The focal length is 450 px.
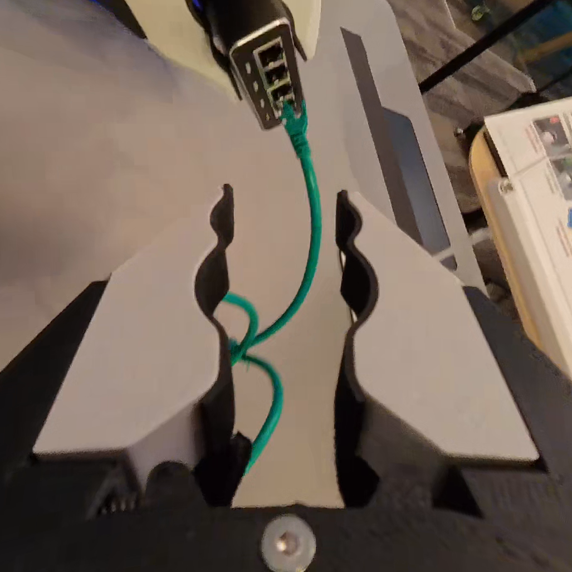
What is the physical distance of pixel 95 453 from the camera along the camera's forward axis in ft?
0.215

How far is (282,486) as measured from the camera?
367mm

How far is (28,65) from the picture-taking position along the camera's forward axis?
322 mm

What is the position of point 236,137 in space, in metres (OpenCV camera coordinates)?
(-0.051, -0.155, 0.441)

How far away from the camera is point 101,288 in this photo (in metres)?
0.092

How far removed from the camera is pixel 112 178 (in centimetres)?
34.3

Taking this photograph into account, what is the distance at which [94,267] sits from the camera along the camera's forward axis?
1.039 ft

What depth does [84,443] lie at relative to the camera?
0.218 ft

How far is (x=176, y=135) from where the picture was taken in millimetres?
393

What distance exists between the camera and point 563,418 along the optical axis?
0.071m
